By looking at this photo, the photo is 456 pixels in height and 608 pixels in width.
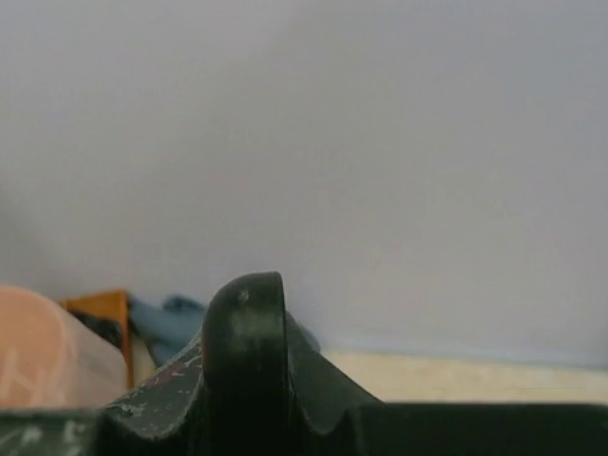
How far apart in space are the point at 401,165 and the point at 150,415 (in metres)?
0.54

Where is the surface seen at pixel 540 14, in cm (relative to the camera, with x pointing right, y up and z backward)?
(23.0, 20.9, -50.0)

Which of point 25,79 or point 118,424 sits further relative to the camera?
point 25,79

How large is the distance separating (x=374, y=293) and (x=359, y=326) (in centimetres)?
6.2

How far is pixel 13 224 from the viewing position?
70.2 cm

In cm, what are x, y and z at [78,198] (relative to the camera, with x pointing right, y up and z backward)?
(-31.9, 4.2, -66.8)

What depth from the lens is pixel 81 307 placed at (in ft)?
2.29

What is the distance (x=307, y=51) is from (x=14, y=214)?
0.49 meters

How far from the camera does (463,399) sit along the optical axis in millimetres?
604

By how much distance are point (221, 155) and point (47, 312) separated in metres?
0.31

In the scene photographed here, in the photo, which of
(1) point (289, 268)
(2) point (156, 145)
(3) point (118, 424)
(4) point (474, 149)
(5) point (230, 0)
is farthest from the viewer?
(1) point (289, 268)

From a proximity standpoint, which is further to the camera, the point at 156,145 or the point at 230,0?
the point at 156,145

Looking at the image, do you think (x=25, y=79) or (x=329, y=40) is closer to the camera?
(x=329, y=40)

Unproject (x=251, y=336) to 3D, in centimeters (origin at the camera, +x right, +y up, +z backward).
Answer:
(-0.8, -1.7, -7.4)

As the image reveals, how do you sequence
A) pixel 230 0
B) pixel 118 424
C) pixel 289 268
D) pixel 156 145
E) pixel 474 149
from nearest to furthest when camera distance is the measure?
pixel 118 424 < pixel 230 0 < pixel 474 149 < pixel 156 145 < pixel 289 268

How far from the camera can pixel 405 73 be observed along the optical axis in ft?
1.78

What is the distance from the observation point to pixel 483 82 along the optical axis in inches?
21.08

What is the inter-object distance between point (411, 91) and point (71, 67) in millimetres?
407

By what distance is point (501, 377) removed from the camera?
0.64 m

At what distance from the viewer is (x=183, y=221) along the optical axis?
66.3 centimetres

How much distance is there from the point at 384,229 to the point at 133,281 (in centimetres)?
38.2

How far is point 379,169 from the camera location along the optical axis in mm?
593

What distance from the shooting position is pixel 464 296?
65.6cm
